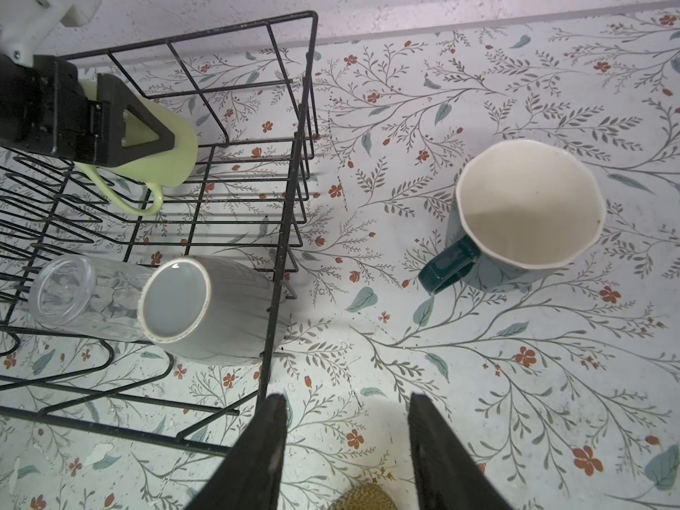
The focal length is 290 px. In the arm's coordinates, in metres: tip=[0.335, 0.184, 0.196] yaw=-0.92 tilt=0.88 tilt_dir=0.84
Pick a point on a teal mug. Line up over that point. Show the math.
Teal mug: pixel (530, 204)
Spot straight below the gripper: (388, 385)
Gap right in the picture ≈ 0.107 m
Gap up in the picture ≈ 0.106 m
Picture right, in the arm's axes = (cos(yaw), sin(yaw)) = (cos(-0.92), sin(-0.92)) = (0.606, -0.796)
Picture up, in the arm's axes = (-sin(yaw), cos(yaw)) = (0.796, 0.606)
Move = gap right × picture right + gap up × picture up = 0.107 × (0.606, -0.796) + 0.106 × (0.796, 0.606) = (0.149, -0.021) m
Goal = tip + move = (0.335, 0.184) + (0.149, -0.021) = (0.484, 0.163) m
Distance to move = √(0.149² + (-0.021)²) = 0.150 m
Already lined up (within 0.02 m)? 0.150 ≥ 0.02, so no
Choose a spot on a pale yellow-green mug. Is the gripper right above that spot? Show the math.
Pale yellow-green mug: pixel (165, 168)
Spot straight below the gripper: (388, 385)
Gap right in the picture ≈ -0.232 m
Gap up in the picture ≈ 0.210 m
Picture right, in the arm's axes = (cos(yaw), sin(yaw)) = (cos(-0.92), sin(-0.92)) = (0.606, -0.796)
Picture up, in the arm's axes = (-sin(yaw), cos(yaw)) = (0.796, 0.606)
Move = gap right × picture right + gap up × picture up = -0.232 × (0.606, -0.796) + 0.210 × (0.796, 0.606) = (0.027, 0.312) m
Goal = tip + move = (0.335, 0.184) + (0.027, 0.312) = (0.362, 0.496) m
Distance to move = √(0.027² + 0.312²) = 0.313 m
Lined up (within 0.02 m)? 0.313 ≥ 0.02, so no
